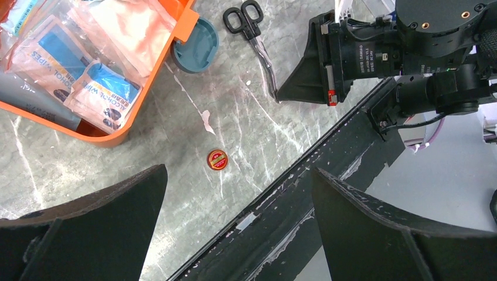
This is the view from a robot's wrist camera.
gripper advance to level with the small red round cap at pixel [217, 159]: 10.2 cm
the small red round cap at pixel [217, 159] L/R: Left
